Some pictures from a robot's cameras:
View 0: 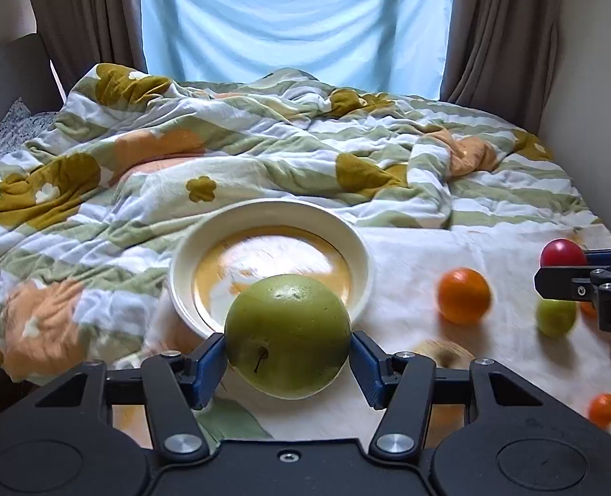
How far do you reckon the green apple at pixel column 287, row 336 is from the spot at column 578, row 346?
0.368 m
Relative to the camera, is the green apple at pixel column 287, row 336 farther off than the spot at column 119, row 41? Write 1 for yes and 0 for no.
0
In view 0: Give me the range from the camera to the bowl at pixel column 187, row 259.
0.349 m
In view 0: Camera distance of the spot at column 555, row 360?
0.293 m
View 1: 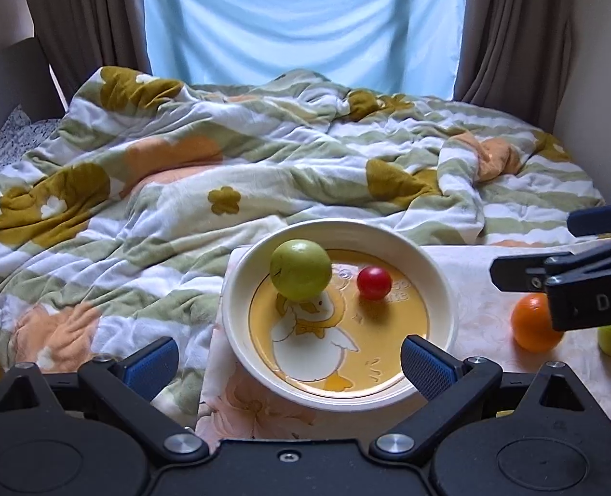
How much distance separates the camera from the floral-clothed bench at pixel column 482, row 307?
0.321 m
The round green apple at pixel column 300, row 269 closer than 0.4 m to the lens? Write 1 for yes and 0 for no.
1
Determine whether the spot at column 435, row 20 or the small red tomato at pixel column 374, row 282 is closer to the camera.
the small red tomato at pixel column 374, row 282
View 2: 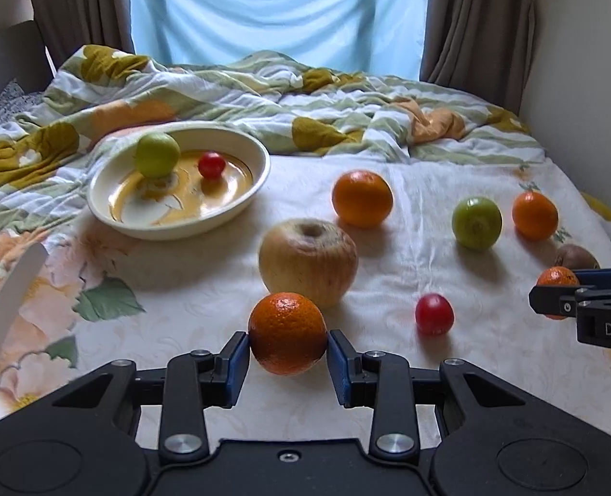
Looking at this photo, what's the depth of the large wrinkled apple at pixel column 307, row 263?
0.230 m
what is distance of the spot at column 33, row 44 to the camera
1.032 m
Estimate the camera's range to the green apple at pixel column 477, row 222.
0.303 m
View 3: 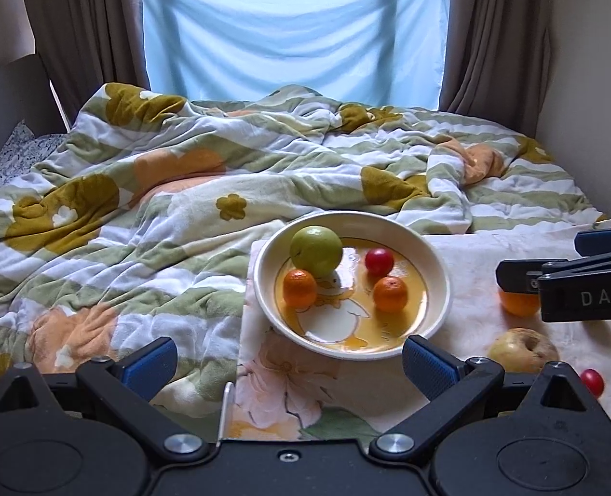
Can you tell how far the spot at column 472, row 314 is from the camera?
0.345 m
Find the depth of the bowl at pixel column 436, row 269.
0.357 m
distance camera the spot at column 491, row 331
0.327 m
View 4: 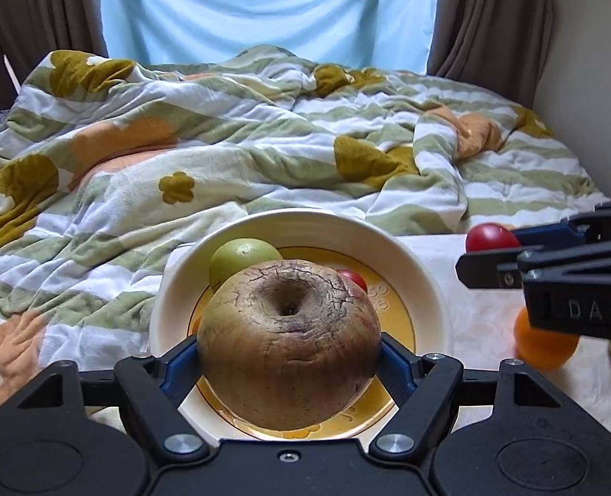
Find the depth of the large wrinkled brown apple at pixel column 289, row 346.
0.105 m
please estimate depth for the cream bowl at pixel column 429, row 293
0.240 m
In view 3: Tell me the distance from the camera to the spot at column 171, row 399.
0.474 m
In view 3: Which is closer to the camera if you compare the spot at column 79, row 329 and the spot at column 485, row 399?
the spot at column 485, row 399
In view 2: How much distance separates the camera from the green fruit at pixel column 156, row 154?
0.355 m
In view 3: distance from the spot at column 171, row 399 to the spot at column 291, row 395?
0.287 m
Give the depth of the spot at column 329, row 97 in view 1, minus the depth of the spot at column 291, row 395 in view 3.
0.749 m
